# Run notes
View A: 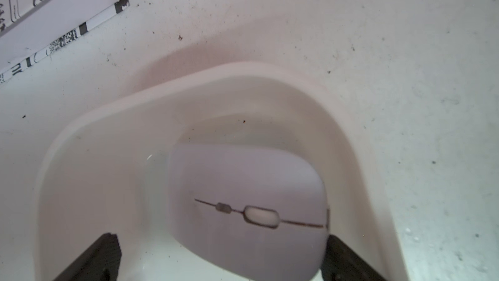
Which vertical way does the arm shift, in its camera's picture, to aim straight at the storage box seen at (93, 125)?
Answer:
up
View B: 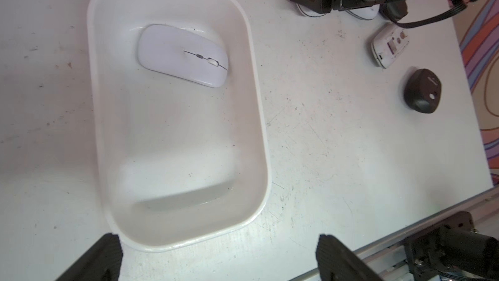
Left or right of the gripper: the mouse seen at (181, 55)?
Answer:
left
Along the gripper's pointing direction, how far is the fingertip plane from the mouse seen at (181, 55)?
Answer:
7.7 inches
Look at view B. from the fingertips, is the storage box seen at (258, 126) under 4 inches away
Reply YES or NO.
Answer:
NO
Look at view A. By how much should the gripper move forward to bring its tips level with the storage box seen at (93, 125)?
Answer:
1.4 inches
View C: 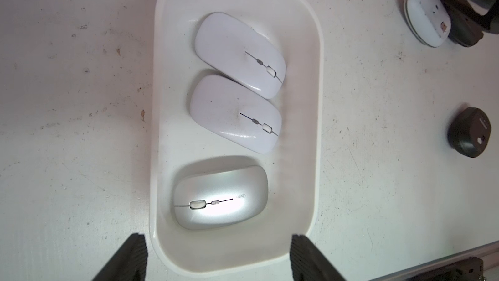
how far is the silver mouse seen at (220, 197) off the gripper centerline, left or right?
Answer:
0.2 inches left
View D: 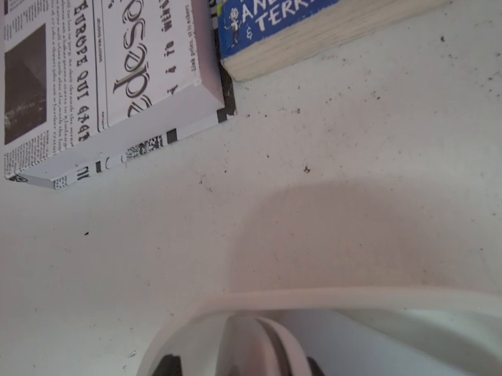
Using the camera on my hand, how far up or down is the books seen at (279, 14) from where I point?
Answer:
4.4 inches up
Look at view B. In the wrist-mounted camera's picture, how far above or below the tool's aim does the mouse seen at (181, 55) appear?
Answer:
1.9 inches up
